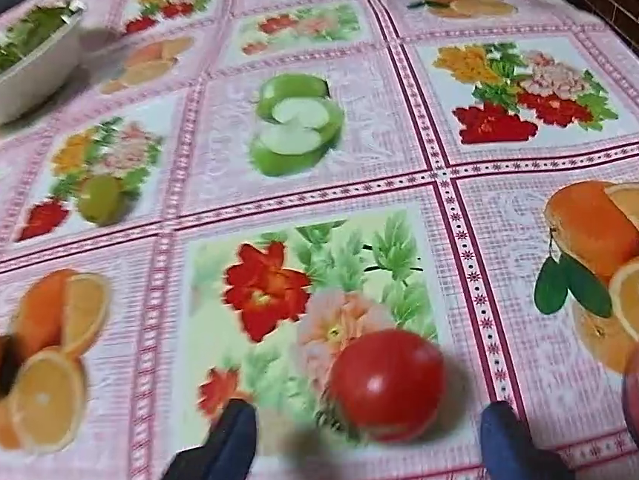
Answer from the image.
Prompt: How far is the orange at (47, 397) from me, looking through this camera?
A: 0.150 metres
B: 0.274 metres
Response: A

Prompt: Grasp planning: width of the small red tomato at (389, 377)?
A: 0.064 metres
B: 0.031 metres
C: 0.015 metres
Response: B

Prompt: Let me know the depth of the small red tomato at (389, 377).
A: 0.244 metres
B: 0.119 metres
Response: B

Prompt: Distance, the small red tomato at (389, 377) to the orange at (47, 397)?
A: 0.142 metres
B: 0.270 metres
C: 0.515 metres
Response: A

